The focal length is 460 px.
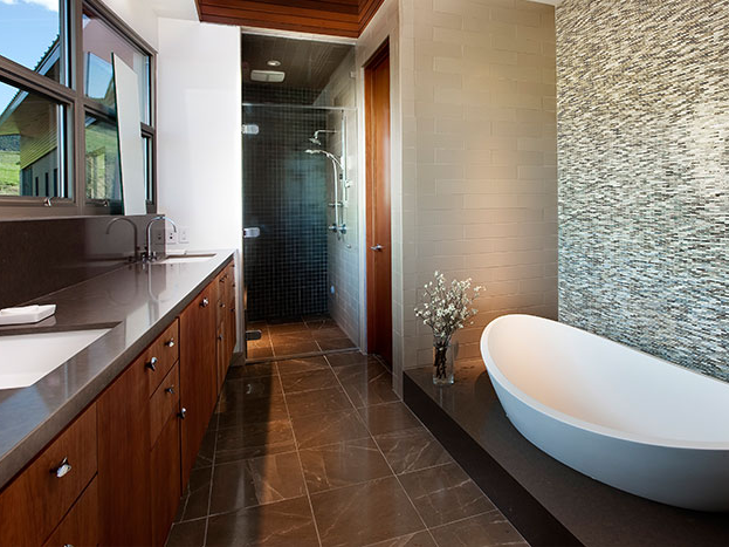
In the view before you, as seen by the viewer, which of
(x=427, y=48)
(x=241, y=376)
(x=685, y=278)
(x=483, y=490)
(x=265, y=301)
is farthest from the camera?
(x=265, y=301)

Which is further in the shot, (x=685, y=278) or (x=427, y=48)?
(x=427, y=48)

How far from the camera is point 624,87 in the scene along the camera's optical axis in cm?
278

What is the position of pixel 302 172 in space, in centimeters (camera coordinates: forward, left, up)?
(440, 59, 96)

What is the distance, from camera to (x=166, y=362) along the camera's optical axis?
1532 mm

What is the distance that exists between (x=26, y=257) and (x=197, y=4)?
2.54 m

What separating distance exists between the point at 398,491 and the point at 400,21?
274 centimetres

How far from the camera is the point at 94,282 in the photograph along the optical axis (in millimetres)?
2254

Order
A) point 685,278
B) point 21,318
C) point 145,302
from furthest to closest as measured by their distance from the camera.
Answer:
point 685,278 → point 145,302 → point 21,318

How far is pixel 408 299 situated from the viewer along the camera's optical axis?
3093 millimetres

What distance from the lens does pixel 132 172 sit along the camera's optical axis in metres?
2.94

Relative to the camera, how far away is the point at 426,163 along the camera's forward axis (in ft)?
10.1

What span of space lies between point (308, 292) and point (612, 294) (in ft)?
8.99

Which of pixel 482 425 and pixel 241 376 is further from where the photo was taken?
pixel 241 376

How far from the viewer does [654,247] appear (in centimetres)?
265

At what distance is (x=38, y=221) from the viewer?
1.89 metres

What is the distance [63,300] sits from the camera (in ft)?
5.89

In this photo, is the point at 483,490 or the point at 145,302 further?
the point at 483,490

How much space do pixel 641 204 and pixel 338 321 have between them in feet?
9.38

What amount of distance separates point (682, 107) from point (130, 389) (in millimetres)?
2813

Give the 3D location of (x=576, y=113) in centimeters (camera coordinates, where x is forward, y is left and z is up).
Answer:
(323, -149, 112)

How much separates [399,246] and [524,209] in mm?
1027

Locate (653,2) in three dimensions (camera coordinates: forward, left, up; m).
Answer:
(2.55, -1.60, 1.49)
